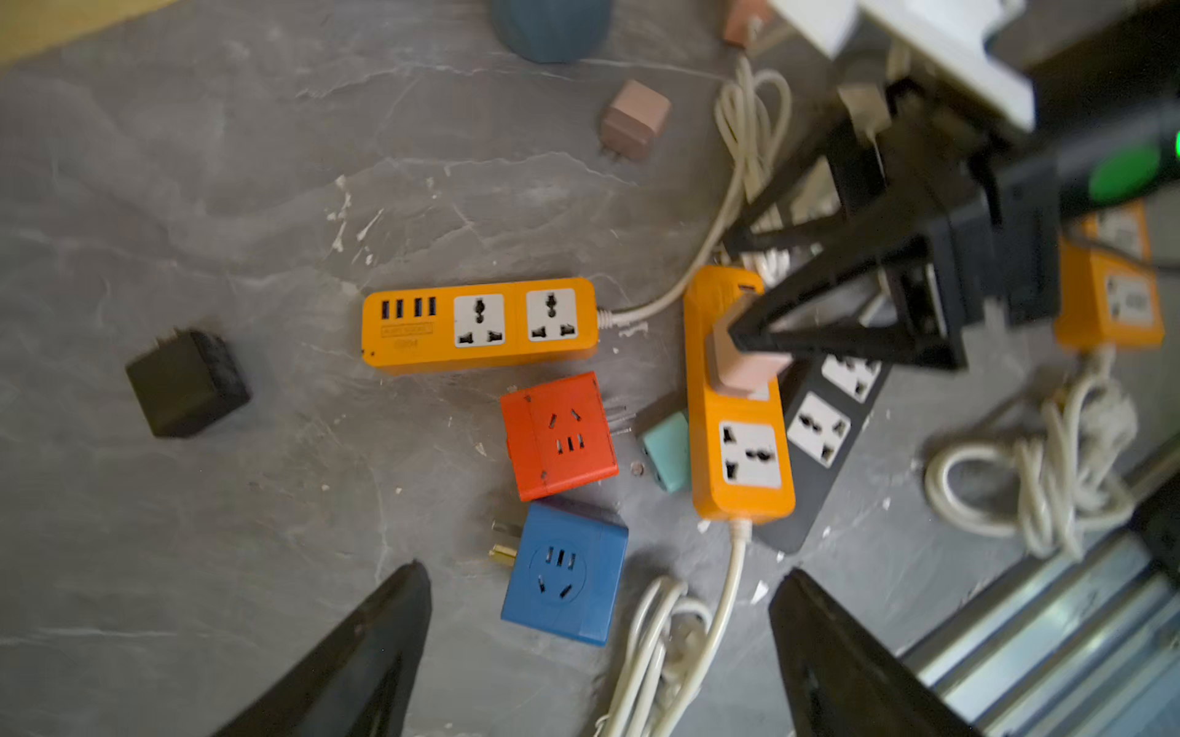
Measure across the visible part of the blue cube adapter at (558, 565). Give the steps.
Actual size ≈ 5.7 cm
Edge pixels: (517, 554), (618, 581)
Size in the image = √((618 − 517)² + (581 − 554)²) = 105 px
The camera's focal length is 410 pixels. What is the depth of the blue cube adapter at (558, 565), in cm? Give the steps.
Depth = focal length × actual size / size in the image = 410 × 5.7 / 105 = 22.3 cm
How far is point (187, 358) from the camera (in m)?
0.27
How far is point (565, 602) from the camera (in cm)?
22.1
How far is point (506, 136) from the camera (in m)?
0.34
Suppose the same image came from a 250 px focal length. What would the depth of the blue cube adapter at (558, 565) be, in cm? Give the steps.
Depth = focal length × actual size / size in the image = 250 × 5.7 / 105 = 13.6 cm
